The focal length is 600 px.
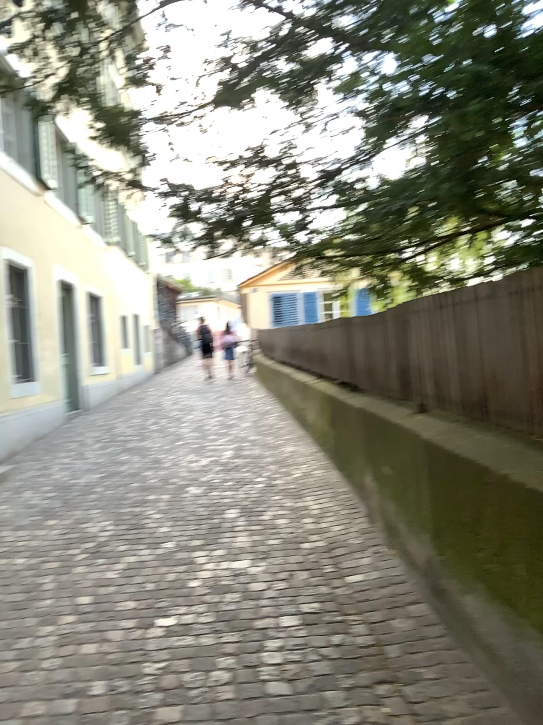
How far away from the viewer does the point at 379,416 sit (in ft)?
12.5

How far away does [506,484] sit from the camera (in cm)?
214

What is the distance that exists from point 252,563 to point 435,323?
5.75ft

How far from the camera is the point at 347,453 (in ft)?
16.3

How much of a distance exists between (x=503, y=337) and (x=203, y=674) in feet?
5.92

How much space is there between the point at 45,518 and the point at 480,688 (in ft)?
10.8

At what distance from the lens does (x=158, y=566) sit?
3.54m

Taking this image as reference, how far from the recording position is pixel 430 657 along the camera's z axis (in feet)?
8.29

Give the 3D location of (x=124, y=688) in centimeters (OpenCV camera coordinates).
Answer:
(-59, 130, 239)

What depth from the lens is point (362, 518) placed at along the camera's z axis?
4.23 metres

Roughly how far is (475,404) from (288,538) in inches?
69.9

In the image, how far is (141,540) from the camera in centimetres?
395

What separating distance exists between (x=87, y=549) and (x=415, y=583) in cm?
203

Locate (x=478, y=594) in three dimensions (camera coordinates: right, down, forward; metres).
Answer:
(0.81, 0.93, 2.40)

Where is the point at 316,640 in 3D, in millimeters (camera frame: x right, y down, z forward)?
(197, 1249, 2705)

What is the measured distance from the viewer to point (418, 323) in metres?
3.32

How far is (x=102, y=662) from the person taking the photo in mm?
2576

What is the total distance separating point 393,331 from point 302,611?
1.78 meters
